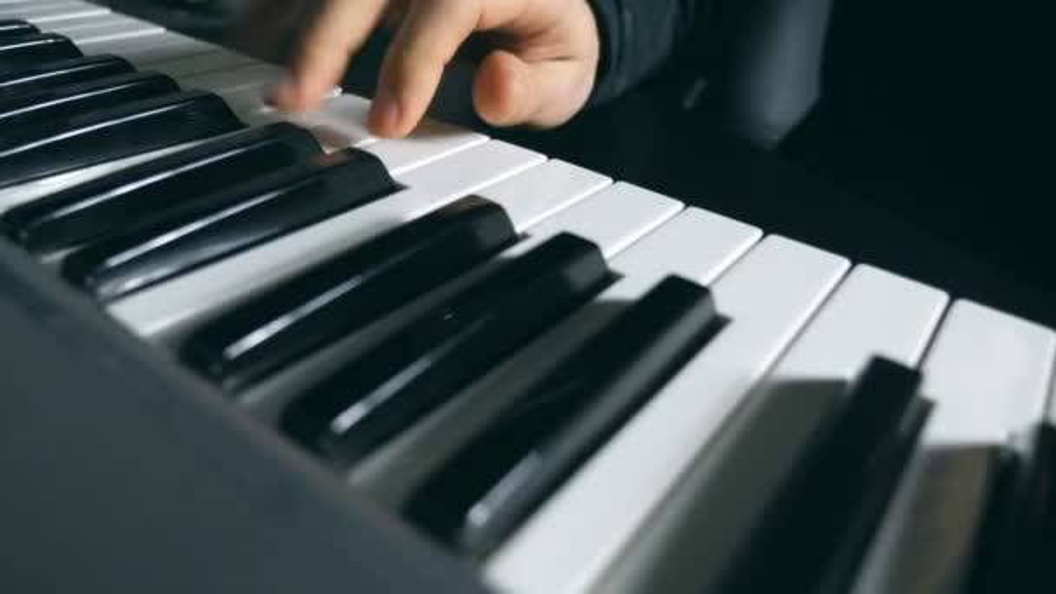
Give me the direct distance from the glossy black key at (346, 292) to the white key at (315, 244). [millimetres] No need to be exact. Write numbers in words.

Thirty-one millimetres

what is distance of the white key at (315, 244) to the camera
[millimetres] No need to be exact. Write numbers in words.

Three hundred eleven millimetres

